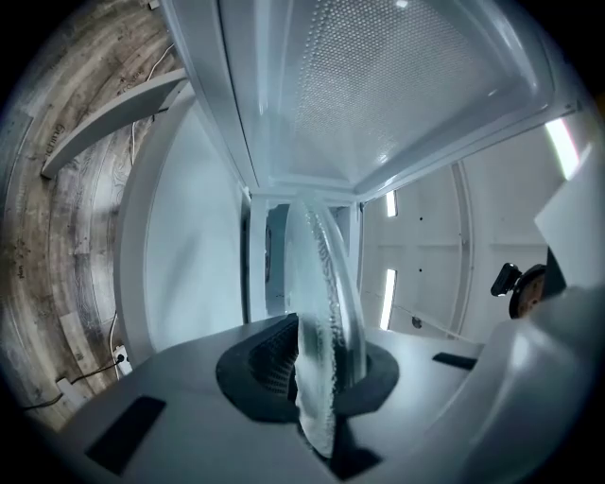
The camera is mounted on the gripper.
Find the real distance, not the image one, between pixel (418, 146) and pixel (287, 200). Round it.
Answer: 0.22 m
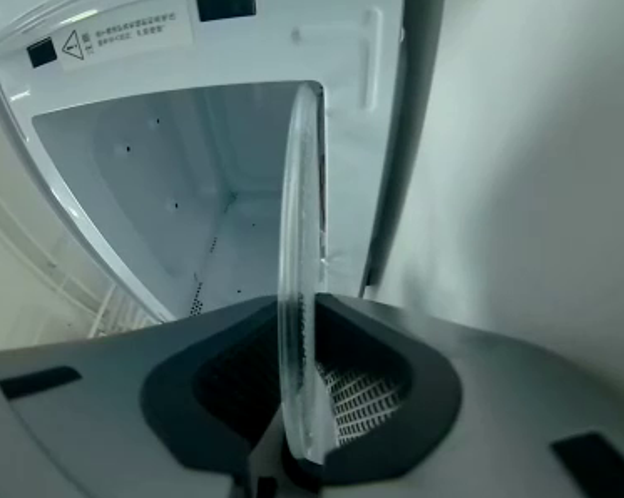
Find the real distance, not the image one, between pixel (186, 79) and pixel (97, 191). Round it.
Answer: 0.14 m
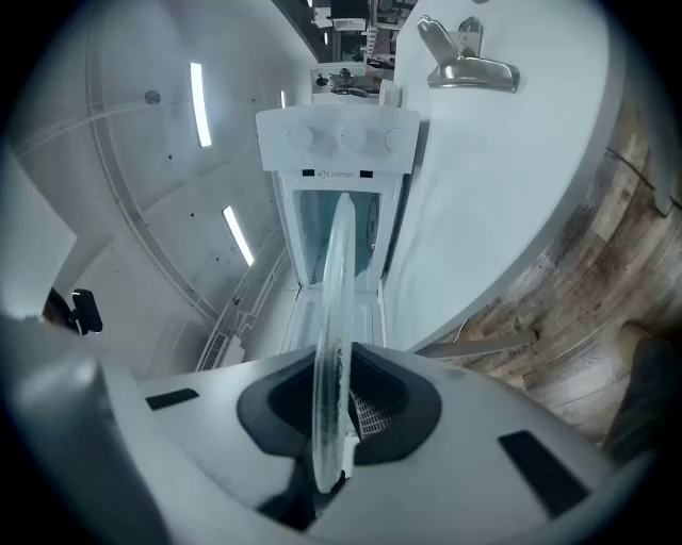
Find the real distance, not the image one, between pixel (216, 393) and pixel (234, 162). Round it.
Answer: 3.98 m
